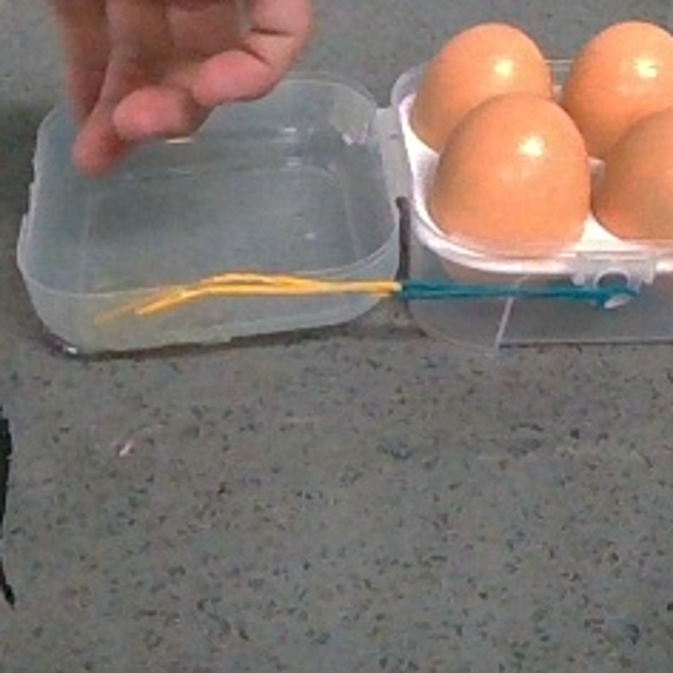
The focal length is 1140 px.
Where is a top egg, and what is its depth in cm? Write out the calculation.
Location: (494, 58)
Endpoints: (412, 108), (536, 49)
Size in pixels = √((536 - 412)² + (108 - 49)²) = 137 px
Physical size ≈ 4.0 cm
Depth = focal length × physical size / size in pixels = 1140 × 4.0 / 137 = 33.3 cm
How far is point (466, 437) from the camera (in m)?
0.284
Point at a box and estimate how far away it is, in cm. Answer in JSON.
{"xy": [292, 181], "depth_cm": 37.9}
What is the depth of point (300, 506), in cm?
26.4
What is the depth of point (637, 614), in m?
0.244
